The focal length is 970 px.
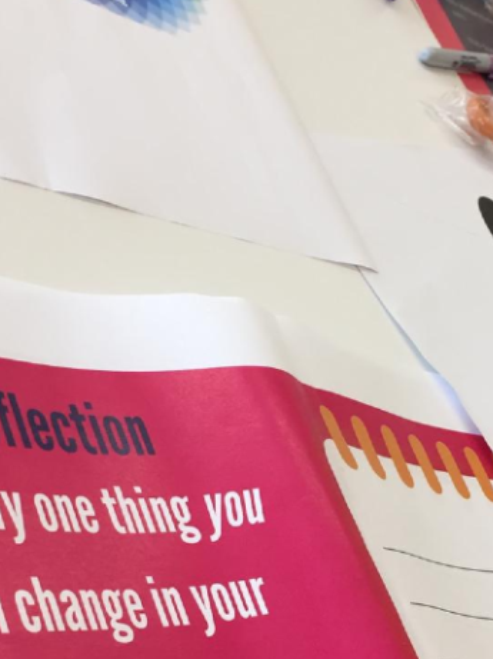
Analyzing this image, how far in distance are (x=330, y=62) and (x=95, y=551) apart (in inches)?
16.0

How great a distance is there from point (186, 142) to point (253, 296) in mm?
89

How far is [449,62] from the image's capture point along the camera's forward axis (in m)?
0.69

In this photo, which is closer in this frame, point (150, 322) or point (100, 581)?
point (100, 581)

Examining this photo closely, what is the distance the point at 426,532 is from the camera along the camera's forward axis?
38 cm

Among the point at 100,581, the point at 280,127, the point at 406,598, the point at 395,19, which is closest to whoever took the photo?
the point at 100,581

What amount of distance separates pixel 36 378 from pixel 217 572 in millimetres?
87

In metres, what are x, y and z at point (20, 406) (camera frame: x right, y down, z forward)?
(-0.07, 0.03, 0.31)

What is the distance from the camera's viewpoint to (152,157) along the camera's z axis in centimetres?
45

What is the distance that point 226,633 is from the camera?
294 mm

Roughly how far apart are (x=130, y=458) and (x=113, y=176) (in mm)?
150

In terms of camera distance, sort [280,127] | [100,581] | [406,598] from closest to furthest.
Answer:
1. [100,581]
2. [406,598]
3. [280,127]

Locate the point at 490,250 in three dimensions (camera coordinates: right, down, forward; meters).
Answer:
(0.14, -0.04, 0.57)

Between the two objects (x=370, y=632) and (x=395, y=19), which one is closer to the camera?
(x=370, y=632)

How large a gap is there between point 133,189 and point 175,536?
174 mm

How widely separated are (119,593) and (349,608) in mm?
84

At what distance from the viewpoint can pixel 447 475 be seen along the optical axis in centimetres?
42

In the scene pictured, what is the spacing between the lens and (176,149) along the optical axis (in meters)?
0.47

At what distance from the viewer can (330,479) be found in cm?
36

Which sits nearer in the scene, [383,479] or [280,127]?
[383,479]

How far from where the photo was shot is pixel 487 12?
0.80 metres

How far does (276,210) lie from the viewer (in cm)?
48

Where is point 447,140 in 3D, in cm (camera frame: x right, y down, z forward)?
(13, -12, 63)
